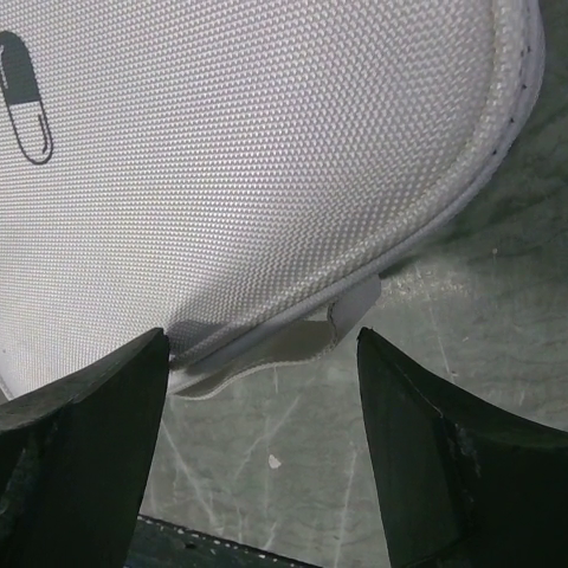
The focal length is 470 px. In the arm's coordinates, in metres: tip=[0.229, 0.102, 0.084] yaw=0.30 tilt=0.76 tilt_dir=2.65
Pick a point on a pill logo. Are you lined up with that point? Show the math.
Pill logo: pixel (13, 64)
Going straight down, the gripper lands at: (262, 339)
Offset right in the picture ≈ -0.075 m
Offset up in the picture ≈ 0.082 m
Picture right, in the arm's axes = (cos(yaw), sin(yaw)) = (cos(0.30), sin(0.30)) = (0.955, 0.296)
Picture up, in the arm's axes = (-sin(yaw), cos(yaw)) = (-0.296, 0.955)
Move = offset right × picture right + offset up × picture up = -0.075 × (0.955, 0.296) + 0.082 × (-0.296, 0.955) = (-0.096, 0.056) m
New position = tip + move = (0.229, 0.102) + (-0.096, 0.056) = (0.133, 0.158) m
Distance to move = √((-0.096)² + 0.056²) = 0.111 m
Lined up (within 0.02 m)? 0.111 ≥ 0.02, so no
